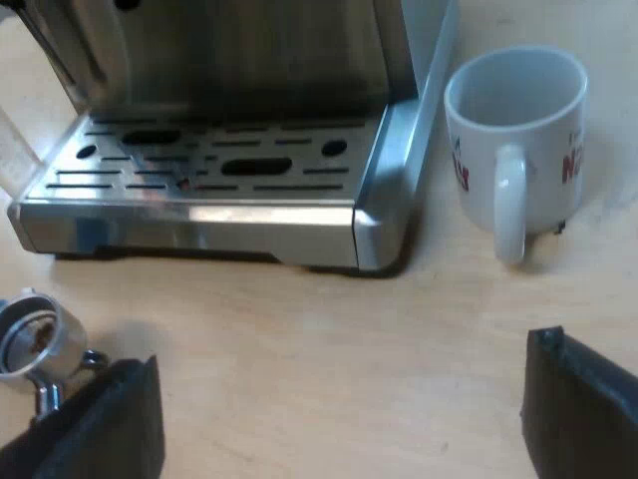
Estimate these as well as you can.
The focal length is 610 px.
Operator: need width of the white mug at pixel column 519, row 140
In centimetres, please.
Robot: 7.8 cm
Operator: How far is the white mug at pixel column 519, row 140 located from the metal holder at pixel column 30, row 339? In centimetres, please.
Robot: 32.8 cm
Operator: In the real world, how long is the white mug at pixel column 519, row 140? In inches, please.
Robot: 5.5 in
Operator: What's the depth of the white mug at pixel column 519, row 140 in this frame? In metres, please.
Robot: 0.344 m
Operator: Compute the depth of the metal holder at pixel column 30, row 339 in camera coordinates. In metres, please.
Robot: 0.397 m
